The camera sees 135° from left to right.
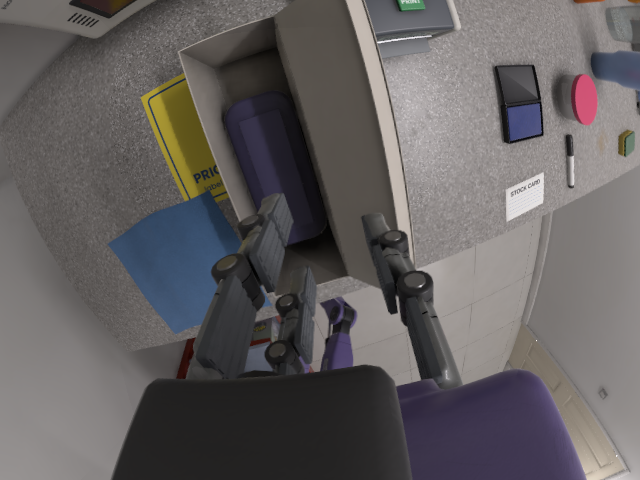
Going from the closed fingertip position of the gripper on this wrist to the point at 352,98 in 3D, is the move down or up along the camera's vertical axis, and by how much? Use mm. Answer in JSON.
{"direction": "up", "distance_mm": 113}

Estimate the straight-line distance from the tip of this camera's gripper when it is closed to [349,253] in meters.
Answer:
0.14

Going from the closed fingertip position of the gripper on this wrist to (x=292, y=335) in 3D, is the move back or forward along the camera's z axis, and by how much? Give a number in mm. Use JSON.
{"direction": "back", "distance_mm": 19}

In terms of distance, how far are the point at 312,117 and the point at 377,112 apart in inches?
3.28

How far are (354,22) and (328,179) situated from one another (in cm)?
14.6

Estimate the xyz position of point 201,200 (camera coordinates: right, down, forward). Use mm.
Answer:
(-181, -60, 384)

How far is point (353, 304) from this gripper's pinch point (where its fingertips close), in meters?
1.65

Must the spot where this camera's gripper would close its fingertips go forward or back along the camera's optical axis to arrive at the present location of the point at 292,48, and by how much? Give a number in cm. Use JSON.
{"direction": "forward", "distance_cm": 3.5}

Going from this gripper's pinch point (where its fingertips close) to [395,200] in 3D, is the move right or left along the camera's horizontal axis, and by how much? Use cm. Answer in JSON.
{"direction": "right", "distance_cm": 4.6}

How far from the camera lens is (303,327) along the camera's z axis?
137 mm

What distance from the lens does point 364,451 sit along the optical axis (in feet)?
0.05

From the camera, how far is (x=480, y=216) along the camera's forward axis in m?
0.46

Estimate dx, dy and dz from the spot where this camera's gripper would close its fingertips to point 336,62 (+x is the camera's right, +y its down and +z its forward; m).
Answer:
(0.004, -0.139, 0.016)

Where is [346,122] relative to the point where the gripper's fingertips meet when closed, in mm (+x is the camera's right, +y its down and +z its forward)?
(13, -100, 44)

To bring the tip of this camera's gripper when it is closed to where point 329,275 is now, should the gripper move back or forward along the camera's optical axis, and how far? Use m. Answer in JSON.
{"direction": "forward", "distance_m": 0.173}

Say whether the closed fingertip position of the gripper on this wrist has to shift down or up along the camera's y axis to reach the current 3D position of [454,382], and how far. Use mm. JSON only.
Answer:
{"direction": "down", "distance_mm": 34}

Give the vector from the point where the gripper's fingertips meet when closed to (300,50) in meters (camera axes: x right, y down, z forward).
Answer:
(-0.024, -0.164, 0.031)

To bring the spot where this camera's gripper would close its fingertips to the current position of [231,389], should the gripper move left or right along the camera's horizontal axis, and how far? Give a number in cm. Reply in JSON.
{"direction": "left", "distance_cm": 1.7}

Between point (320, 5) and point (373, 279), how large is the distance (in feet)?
0.85

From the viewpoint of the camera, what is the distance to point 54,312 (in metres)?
0.61
